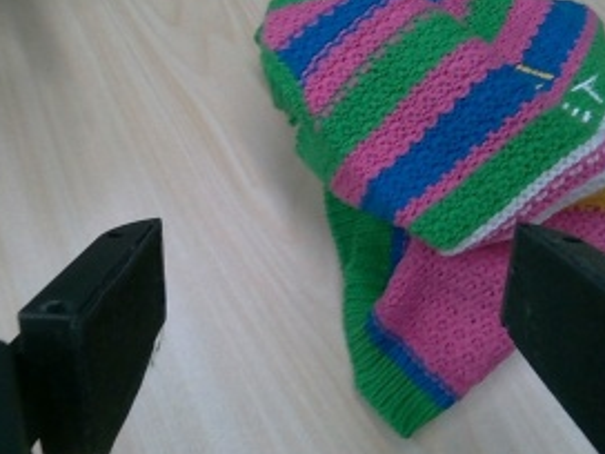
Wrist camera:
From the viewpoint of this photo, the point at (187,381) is 19.9cm away.
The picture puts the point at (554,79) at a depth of 17.7cm.
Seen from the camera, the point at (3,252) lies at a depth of 23.5cm.
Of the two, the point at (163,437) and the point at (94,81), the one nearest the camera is the point at (163,437).
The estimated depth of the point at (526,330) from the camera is 9.2cm.
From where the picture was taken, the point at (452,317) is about 17.4cm away.
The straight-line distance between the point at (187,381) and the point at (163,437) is 2.3cm.
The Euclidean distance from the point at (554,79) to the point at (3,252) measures 25.7cm.
